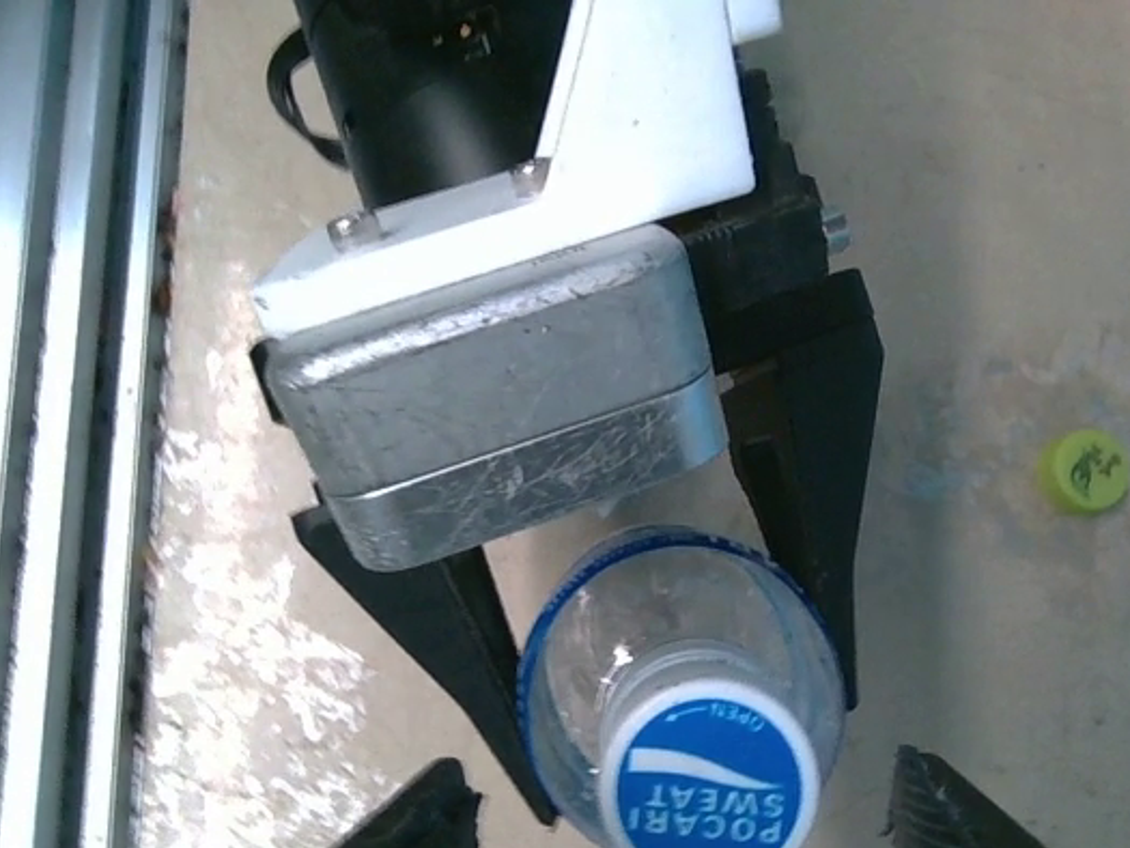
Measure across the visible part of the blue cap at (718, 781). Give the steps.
True size ~ 2.9 cm
Edge pixels: (612, 835), (806, 738)
Size in pixels = sqrt((806 - 612)**2 + (835 - 738)**2) = 217 px
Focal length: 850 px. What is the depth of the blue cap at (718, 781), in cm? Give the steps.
Distance from the camera = focal length * true size / size in pixels = 850 * 2.9 / 217 = 11.4 cm
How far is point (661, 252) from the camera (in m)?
0.079
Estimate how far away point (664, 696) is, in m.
0.111
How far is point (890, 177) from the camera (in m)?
0.316
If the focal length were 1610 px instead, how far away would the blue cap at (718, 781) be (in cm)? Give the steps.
Distance from the camera = focal length * true size / size in pixels = 1610 * 2.9 / 217 = 21.5 cm
